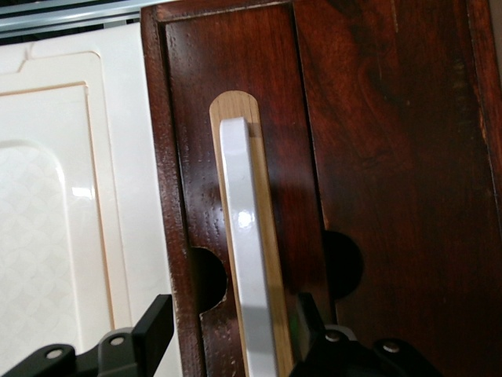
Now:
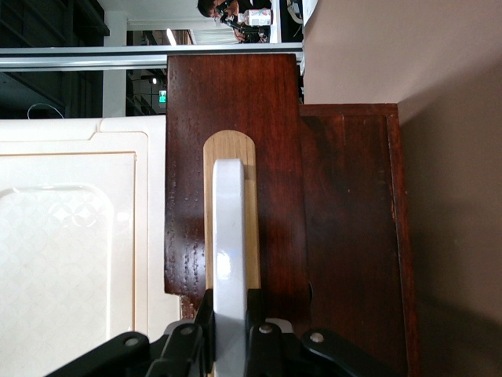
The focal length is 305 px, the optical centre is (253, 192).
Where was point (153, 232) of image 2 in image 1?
[124, 195]
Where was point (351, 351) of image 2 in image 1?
on the gripper
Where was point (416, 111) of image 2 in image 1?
out of view
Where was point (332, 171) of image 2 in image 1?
[379, 75]
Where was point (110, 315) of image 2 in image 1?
[80, 313]
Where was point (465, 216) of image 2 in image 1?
out of view
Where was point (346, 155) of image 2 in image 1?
[400, 48]
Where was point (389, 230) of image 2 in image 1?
[477, 157]
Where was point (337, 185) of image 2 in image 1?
[389, 96]
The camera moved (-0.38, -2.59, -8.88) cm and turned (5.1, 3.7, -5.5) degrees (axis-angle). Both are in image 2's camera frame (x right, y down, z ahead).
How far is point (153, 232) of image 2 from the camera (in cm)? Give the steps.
Same point in image 1: (124, 195)
Lens distortion: small
Corrected for the turn = (124, 195) rotated by (-5.1, -3.7, 5.5) degrees = (99, 209)
Parallax in x = 99 - 153 = -54 px
Pixels from centre = 99 - 253 = -154 px
Depth = (focal length × move right - pixels from centre × move ahead) / parallax = (305 × (-0.38) - (-154) × (-8.88)) / (-54) = (-115.9 - 1367.52) / (-54) = -1483.42 / (-54) = 27.5 cm
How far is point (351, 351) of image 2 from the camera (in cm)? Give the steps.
Same point in image 1: it moves with the camera, so can't triangulate
Depth by eye ≈ 10.0 cm
